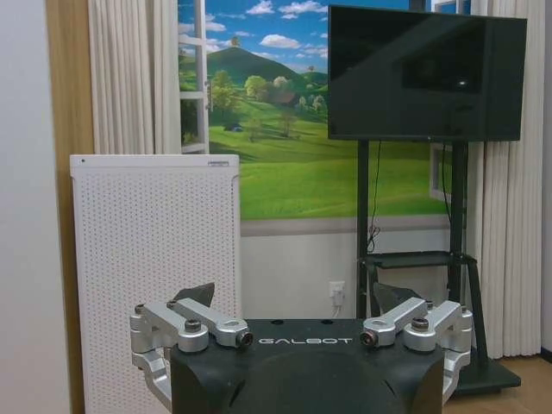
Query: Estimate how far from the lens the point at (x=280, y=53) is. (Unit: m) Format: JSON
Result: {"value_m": 1.70}
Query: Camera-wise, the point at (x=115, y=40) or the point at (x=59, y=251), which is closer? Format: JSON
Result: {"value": "point at (x=59, y=251)"}
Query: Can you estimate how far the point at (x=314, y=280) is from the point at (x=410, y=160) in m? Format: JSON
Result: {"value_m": 0.82}
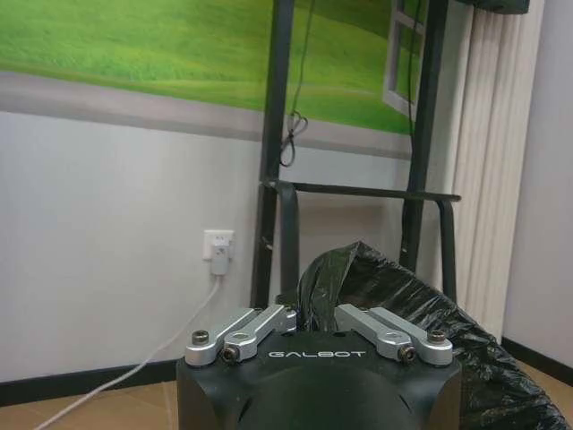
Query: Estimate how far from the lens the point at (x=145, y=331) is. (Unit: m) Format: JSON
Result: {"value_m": 0.96}
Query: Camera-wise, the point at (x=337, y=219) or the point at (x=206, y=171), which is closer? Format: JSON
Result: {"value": "point at (x=206, y=171)"}
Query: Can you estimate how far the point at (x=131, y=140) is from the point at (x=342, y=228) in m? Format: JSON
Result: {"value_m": 0.68}
